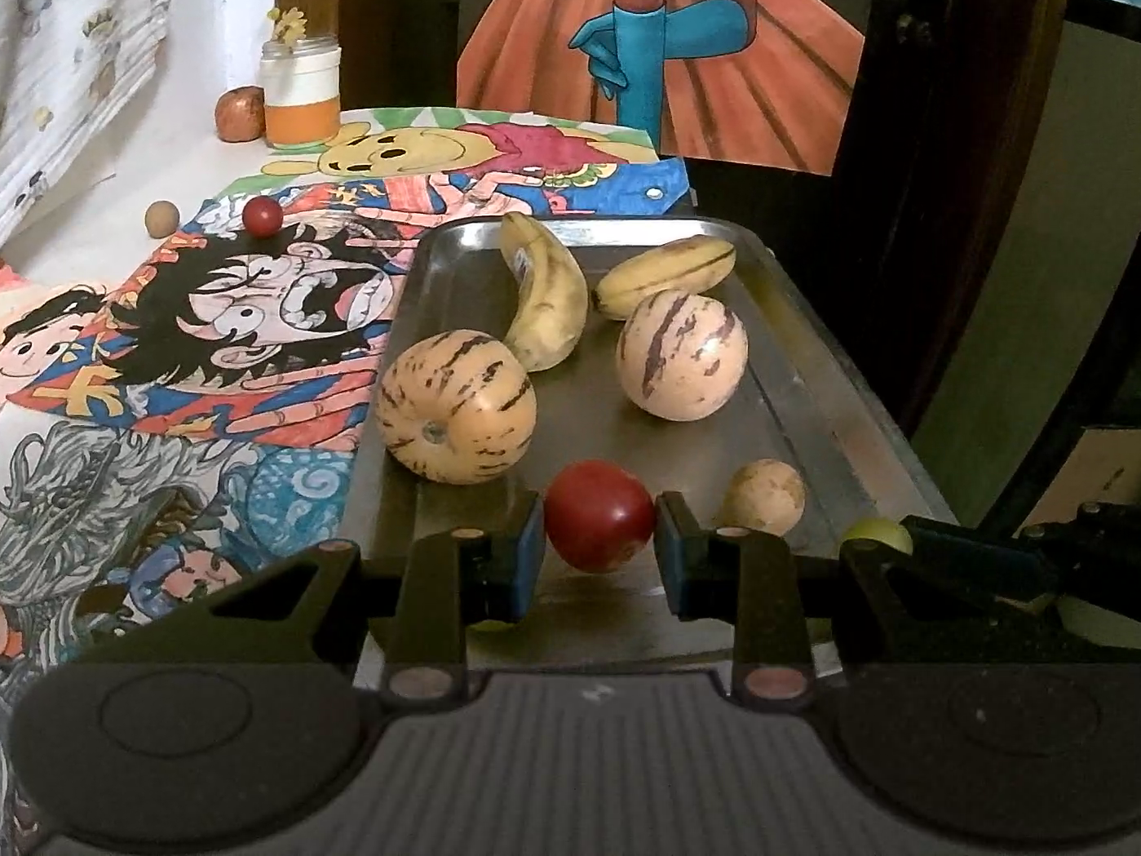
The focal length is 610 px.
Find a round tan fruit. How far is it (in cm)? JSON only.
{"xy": [454, 401], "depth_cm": 17.6}
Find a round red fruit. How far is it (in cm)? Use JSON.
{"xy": [599, 515], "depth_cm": 13.7}
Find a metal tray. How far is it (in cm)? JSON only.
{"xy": [803, 408], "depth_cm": 25.1}
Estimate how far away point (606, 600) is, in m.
0.170
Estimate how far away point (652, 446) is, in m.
0.228
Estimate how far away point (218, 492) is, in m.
0.180
